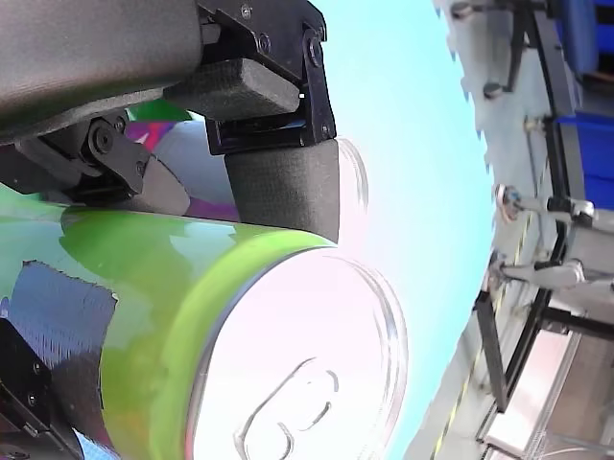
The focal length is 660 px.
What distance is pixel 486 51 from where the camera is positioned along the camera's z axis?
196.7cm

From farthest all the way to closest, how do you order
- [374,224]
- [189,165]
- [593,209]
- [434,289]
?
[593,209] → [434,289] → [374,224] → [189,165]

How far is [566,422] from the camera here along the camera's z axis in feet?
8.613

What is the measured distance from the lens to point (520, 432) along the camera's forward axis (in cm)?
261.6

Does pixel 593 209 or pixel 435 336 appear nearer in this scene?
pixel 435 336

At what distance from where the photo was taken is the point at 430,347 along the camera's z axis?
2.287ft

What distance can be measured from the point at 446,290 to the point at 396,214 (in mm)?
177

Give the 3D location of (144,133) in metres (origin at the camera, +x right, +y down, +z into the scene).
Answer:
(-0.047, -0.052, 0.255)

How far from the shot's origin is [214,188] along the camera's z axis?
0.221m

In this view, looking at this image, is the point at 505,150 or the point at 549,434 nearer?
the point at 505,150

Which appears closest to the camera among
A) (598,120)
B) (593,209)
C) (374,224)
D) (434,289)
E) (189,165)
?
(189,165)

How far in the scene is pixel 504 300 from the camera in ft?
8.001

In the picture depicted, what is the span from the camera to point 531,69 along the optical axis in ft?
7.752

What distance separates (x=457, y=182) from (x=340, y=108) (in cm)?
24.6

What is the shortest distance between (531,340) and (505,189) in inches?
27.39

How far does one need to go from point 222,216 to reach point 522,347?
8.371 feet

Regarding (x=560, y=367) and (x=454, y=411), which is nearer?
(x=454, y=411)

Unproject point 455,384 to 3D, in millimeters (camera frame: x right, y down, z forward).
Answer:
(699, 438, 2214)

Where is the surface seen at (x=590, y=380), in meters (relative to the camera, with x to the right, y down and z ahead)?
(1.590, 0.570, 2.687)

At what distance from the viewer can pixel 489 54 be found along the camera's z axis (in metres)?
1.988

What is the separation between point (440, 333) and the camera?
0.707 meters

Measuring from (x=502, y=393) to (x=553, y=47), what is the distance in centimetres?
145.8

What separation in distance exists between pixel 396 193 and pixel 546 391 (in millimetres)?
2497
